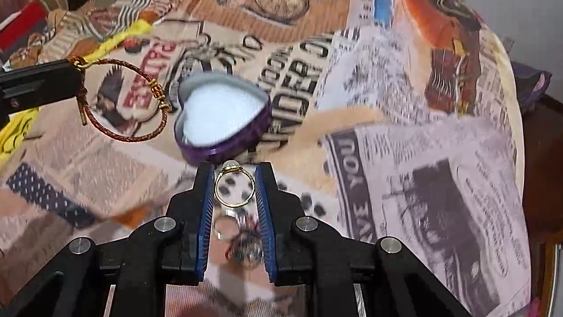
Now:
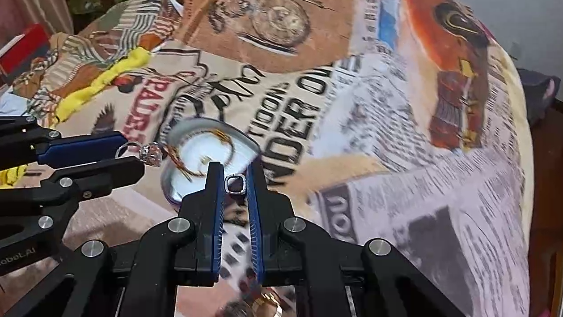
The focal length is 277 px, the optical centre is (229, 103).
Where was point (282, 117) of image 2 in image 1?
[287, 76]
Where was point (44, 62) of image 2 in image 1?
[42, 37]
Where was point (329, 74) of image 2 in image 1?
[330, 41]
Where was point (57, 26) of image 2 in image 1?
[53, 5]
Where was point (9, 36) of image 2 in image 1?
[5, 14]
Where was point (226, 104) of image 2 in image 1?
[232, 64]
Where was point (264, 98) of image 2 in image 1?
[269, 59]
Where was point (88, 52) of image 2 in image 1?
[86, 27]
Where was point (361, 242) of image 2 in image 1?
[370, 184]
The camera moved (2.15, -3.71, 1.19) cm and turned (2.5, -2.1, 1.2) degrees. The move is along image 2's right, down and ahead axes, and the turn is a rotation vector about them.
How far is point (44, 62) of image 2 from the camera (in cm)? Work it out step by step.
Same point in image 1: (42, 37)
Lens distortion: too large to triangulate
Depth by eye ≈ 83.8 cm
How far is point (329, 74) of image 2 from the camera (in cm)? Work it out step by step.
Same point in image 1: (330, 41)
Lens distortion: too large to triangulate
Depth by eye ≈ 36.2 cm
